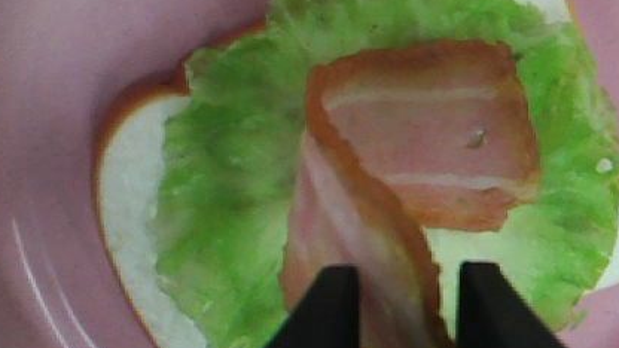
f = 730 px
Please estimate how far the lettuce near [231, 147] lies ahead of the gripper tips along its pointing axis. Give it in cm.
5.6 centimeters

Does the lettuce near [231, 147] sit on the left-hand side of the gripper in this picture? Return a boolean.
true

